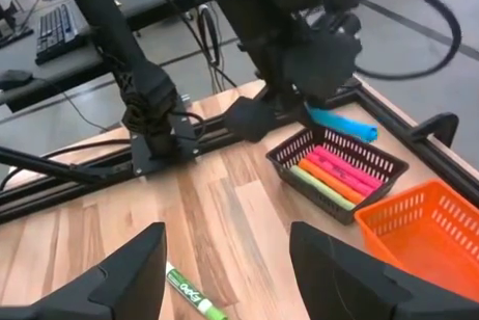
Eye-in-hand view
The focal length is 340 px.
Operator: Always grabbing the rightmost remaining item in view, which of the blue marker at (330, 120) or the green-capped marker at (179, 283) gets picked second?
Robot: the green-capped marker
Operator: If the blue marker at (330, 120) drifted to the left in the image, would it gain clearance from the green-capped marker at (179, 283)?
Robot: no
